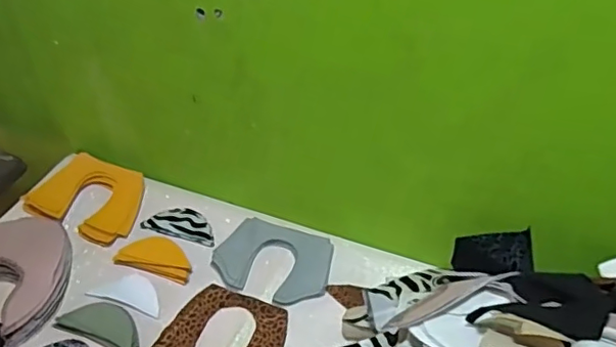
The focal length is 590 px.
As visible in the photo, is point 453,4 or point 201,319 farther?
point 201,319

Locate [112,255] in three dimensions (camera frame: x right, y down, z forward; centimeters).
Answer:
(-27.2, 11.3, 78.2)

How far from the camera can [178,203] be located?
2.818ft

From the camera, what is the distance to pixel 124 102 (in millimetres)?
829

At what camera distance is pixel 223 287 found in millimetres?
741

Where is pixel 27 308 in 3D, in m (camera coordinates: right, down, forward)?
(-0.355, 0.169, 0.691)

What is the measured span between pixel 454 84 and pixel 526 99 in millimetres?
65

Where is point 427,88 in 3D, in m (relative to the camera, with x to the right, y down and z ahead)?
(0.114, -0.081, 0.613)

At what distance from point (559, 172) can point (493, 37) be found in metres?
0.150

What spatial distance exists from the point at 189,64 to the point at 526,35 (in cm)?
38.1

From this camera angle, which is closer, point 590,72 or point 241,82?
point 590,72

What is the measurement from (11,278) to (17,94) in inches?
12.54

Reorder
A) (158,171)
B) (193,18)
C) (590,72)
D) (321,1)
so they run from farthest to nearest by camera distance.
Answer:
(158,171)
(193,18)
(321,1)
(590,72)

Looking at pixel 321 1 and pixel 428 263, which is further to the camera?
pixel 428 263

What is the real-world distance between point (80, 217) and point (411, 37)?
528 mm

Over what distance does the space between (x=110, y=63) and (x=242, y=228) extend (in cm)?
28.8

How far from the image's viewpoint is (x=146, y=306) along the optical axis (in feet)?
2.354

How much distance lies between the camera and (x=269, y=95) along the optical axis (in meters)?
0.713

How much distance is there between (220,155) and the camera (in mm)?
832

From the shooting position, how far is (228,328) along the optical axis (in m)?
0.695

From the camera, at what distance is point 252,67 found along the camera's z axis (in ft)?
2.262

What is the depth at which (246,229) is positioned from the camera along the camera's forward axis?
80.8 centimetres

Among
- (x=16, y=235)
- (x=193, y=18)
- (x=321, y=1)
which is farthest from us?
(x=16, y=235)
